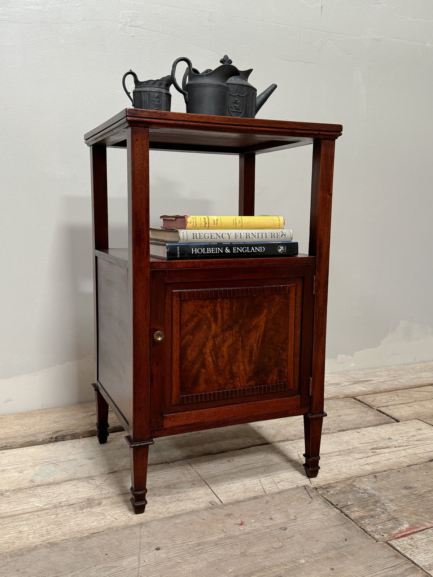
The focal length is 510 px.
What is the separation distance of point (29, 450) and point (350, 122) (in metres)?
2.09

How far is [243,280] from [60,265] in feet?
3.29

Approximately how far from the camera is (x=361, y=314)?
2760mm

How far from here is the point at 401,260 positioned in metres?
2.84

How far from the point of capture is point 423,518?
1.43 m

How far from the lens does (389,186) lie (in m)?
2.72

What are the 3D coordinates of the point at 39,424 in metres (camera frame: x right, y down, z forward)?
(-0.70, 0.54, 2.03)

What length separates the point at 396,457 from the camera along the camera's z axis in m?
1.81

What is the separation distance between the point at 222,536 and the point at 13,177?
153 cm

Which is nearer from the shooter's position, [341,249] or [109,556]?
[109,556]

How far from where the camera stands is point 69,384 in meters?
2.22

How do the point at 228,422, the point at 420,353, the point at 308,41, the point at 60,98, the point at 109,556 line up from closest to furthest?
the point at 109,556, the point at 228,422, the point at 60,98, the point at 308,41, the point at 420,353

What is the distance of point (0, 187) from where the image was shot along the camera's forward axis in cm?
202

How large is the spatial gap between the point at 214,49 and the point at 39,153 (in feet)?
2.92

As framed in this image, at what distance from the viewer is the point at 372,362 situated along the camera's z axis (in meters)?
2.83

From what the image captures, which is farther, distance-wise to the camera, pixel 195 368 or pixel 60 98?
pixel 60 98

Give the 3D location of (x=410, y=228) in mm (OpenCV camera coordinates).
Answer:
(1081, -332, 2838)

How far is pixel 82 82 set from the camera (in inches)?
81.7

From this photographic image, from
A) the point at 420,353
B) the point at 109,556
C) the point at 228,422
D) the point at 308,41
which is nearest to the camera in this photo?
the point at 109,556

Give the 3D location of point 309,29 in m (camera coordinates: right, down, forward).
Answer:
(0.44, -1.24, 2.43)

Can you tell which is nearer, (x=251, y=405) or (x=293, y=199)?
(x=251, y=405)

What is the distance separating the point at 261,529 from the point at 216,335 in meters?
0.54

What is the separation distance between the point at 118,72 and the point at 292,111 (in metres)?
0.84
